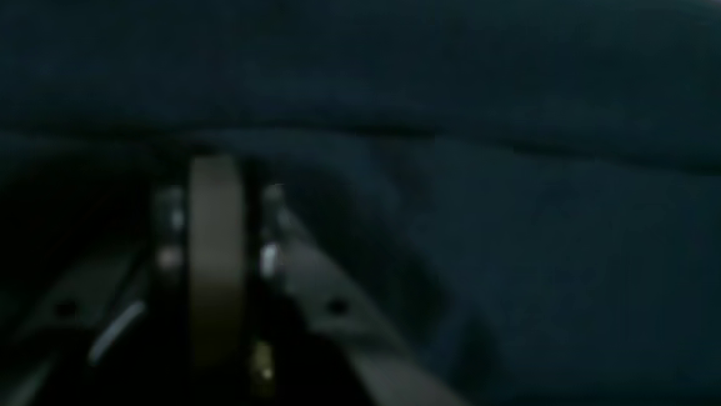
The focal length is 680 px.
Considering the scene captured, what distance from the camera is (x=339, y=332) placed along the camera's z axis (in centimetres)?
8.3

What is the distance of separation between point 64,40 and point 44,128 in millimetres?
16

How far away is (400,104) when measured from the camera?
0.467ft

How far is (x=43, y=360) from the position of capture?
72mm

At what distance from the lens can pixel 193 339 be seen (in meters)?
0.093

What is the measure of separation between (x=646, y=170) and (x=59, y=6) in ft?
0.459

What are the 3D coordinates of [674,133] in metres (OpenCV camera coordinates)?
(0.072, -0.016, 0.184)

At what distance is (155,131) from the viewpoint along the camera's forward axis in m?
0.117

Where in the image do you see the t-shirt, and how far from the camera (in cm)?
(646, 196), 17.9 cm

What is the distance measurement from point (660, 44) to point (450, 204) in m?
0.068

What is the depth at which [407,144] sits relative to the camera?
0.455ft

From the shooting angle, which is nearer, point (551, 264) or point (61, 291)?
point (61, 291)

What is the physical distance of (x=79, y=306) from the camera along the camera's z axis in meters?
0.081

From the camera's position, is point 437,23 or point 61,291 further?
point 437,23

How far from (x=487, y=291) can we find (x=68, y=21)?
9.5 centimetres

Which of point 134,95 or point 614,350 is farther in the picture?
point 614,350

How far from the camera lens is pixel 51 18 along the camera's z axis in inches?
4.18

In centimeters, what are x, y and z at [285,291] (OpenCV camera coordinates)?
(-1.0, 1.2, 9.1)
